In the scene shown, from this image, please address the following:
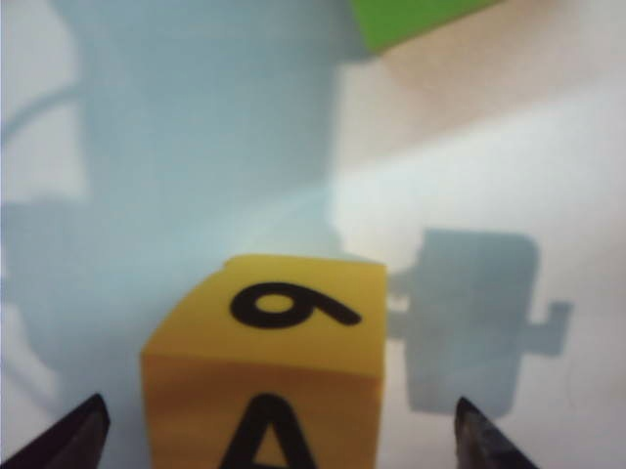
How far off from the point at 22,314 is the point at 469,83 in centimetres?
16.3

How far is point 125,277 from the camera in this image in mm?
145

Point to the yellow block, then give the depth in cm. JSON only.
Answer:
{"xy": [265, 362], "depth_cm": 8.5}

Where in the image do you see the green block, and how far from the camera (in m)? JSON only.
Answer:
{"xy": [411, 20], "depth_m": 0.061}

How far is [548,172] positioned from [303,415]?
0.08 meters

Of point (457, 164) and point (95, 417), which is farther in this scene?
point (457, 164)

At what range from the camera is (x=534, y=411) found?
140mm

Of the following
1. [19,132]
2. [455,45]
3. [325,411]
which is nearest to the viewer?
[325,411]

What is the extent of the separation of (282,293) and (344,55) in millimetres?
62

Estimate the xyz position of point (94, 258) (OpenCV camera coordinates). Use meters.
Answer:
(-0.073, 0.007, 0.144)

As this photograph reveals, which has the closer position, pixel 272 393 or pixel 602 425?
pixel 272 393

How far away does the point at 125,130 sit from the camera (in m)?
0.13

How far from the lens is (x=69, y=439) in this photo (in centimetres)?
8.2

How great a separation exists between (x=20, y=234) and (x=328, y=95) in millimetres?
110

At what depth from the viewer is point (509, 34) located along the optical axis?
0.341ft

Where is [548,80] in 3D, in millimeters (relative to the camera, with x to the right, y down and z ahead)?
(54, -37, 106)

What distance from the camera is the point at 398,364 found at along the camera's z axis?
14.2 centimetres

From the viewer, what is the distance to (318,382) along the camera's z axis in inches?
3.31

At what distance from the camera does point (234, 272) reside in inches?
4.83
